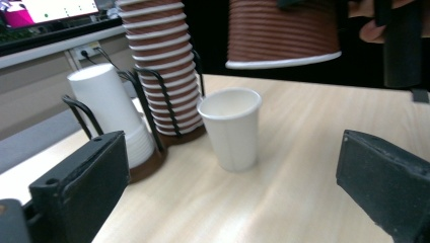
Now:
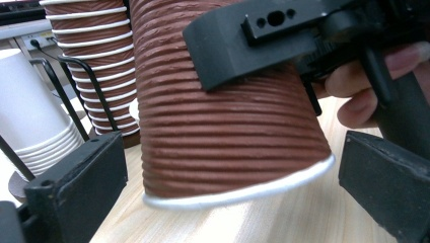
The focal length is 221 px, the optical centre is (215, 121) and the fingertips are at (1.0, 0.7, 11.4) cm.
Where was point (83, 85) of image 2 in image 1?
[151, 90]
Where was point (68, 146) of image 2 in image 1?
[142, 141]
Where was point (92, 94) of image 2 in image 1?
[159, 98]
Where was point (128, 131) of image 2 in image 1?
[185, 128]
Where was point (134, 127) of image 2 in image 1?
[191, 124]
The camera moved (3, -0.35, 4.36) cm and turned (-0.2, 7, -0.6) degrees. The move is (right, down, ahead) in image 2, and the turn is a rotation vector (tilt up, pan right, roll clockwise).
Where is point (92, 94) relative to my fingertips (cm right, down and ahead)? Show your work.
Match in image 1: (159, 98)
Lens distortion: small
Corrected for the turn = (159, 98) rotated by (0.2, -7, 0.6) degrees = (129, 96)
Parallax in x = 129 − 92 = 37 px
Pixels from centre = 129 − 215 = -86 px
Depth = (focal length × move right − pixels from centre × move ahead) ÷ parallax = (221 × 3 − (-86) × 4.36) ÷ 37 = (663 − (-374.96)) ÷ 37 = 1037.96 ÷ 37 = 28.1 cm
Right of the camera = (x − centre x) × depth ÷ focal length = (92 − 215) × 28.1 ÷ 221 = -15.6 cm
Down from the camera = (y − centre y) × depth ÷ focal length = (94 − 121) × 28.1 ÷ 221 = -3.4 cm
From the fingertips = (right, down, depth) − fingertips = (-15.6, -3.4, 28.1) − (1.0, 0.7, 11.4) = (-16.6, -4.1, 16.7) cm
Between the fingers? no
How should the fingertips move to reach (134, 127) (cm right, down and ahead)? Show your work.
Match in image 1: (191, 124)
Lens distortion: small
Corrected for the turn = (191, 124) rotated by (0.2, -7, 0.6) degrees = (163, 123)
Parallax in x = 163 − 134 = 29 px
Pixels from centre = 163 − 215 = -52 px
Depth = (focal length × move right − pixels from centre × move ahead) ÷ parallax = (221 × 3 − (-52) × 4.36) ÷ 29 = (663 − (-226.72)) ÷ 29 = 889.72 ÷ 29 = 30.7 cm
Right of the camera = (x − centre x) × depth ÷ focal length = (134 − 215) × 30.7 ÷ 221 = -11.3 cm
Down from the camera = (y − centre y) × depth ÷ focal length = (127 − 121) × 30.7 ÷ 221 = 0.8 cm
From the fingertips = (right, down, depth) − fingertips = (-11.3, 0.8, 30.7) − (1.0, 0.7, 11.4) = (-12.3, 0.1, 19.3) cm
Between the fingers? no
